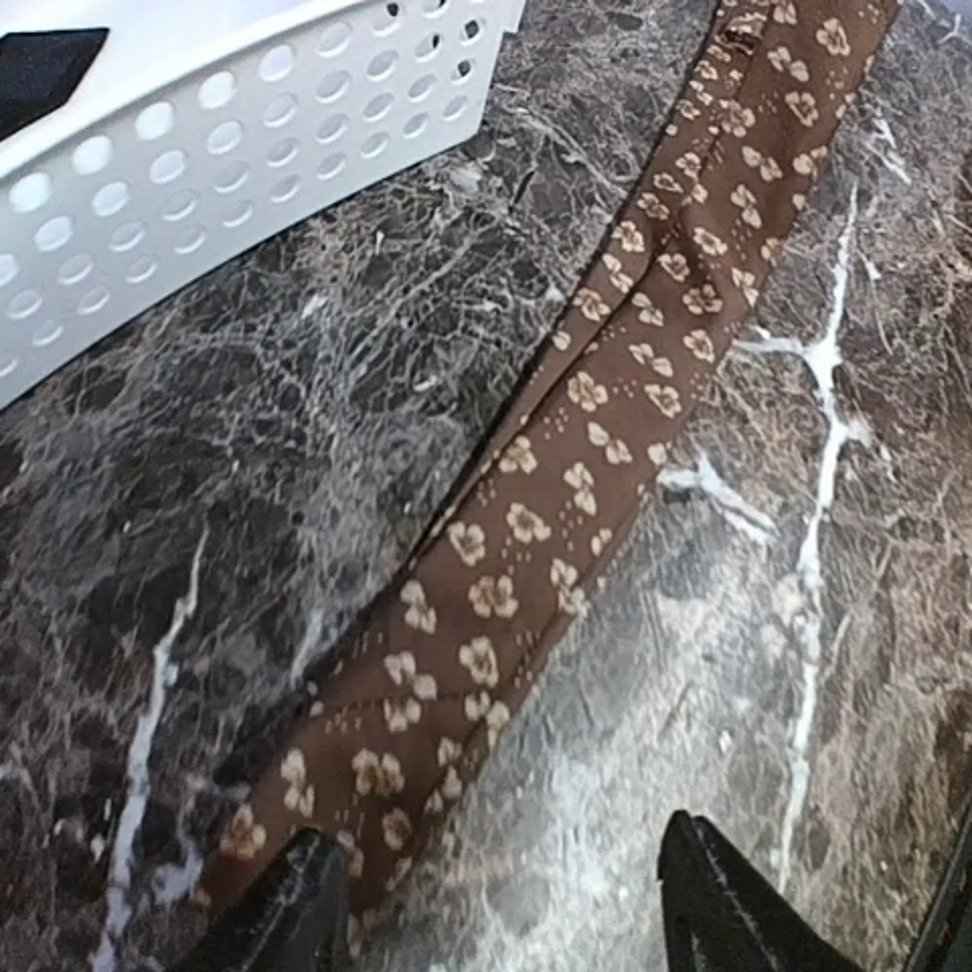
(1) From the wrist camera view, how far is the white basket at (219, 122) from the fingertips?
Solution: Close to 154 mm.
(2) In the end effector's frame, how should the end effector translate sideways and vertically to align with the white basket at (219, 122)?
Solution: It's 63 mm left and 108 mm up in the gripper's frame.
